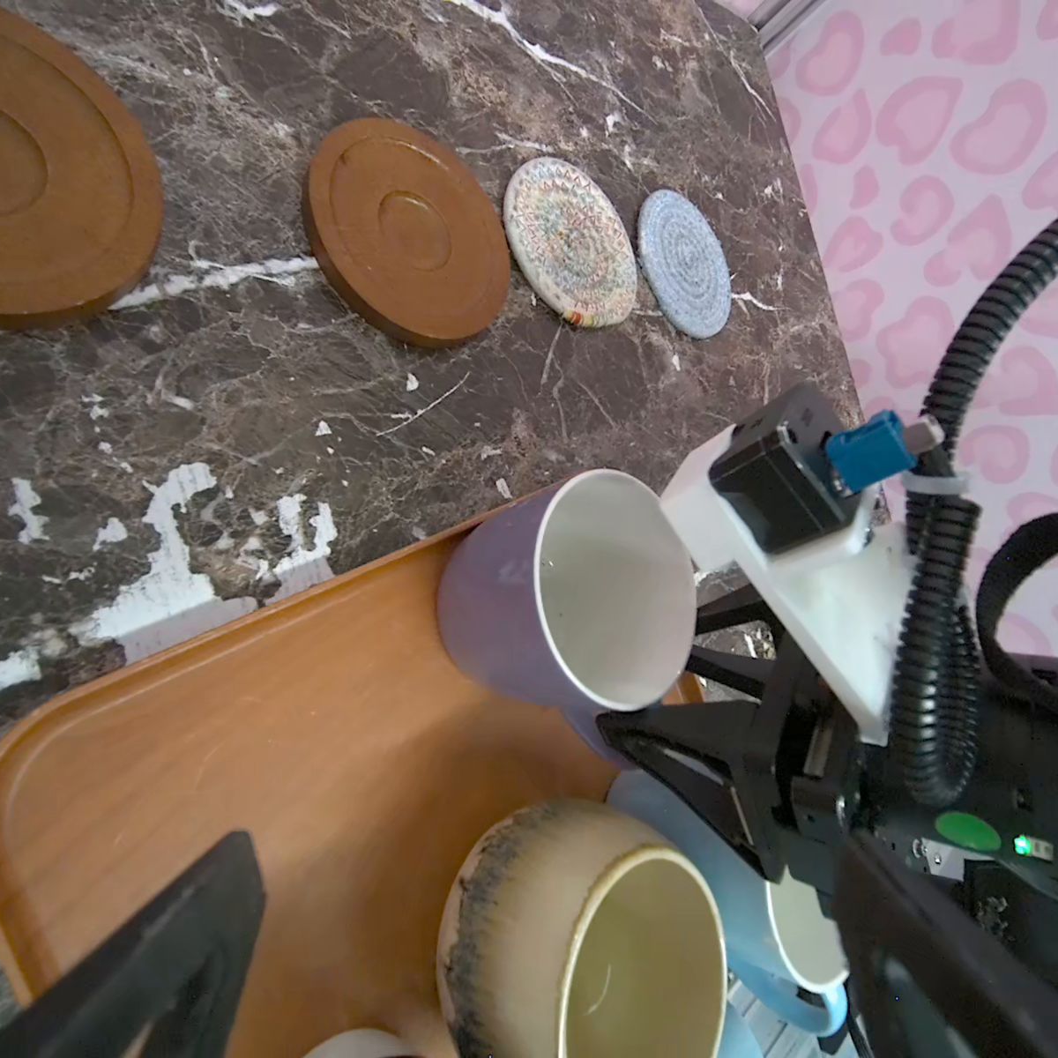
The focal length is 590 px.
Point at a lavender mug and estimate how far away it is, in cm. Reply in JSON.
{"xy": [514, 605], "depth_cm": 21.6}
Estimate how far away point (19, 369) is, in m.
0.201
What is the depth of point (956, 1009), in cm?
6.9
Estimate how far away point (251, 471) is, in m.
0.240
